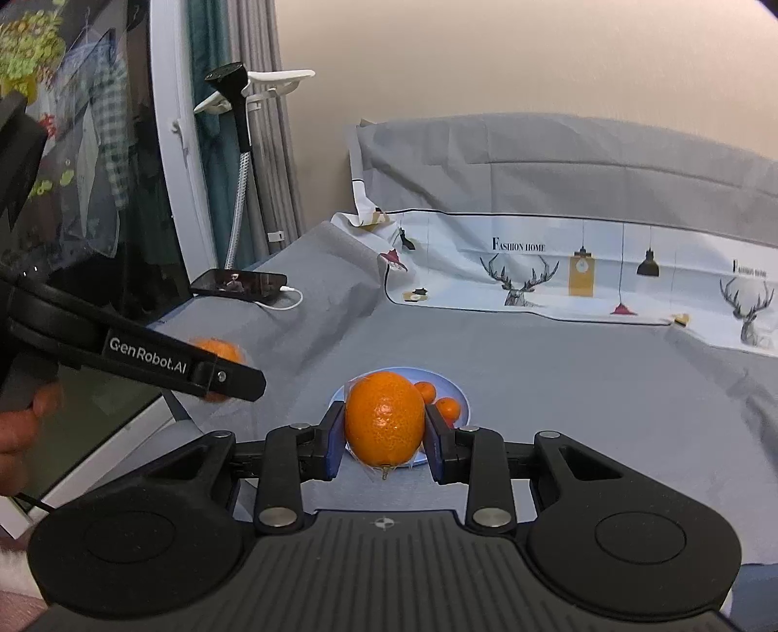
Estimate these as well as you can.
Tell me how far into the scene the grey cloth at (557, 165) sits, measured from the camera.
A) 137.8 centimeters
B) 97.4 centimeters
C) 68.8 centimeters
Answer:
C
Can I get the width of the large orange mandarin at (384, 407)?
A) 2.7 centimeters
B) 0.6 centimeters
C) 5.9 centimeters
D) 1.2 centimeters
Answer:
A
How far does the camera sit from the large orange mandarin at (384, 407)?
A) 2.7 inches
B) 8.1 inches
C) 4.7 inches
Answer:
C
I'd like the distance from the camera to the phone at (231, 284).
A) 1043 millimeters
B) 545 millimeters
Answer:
B
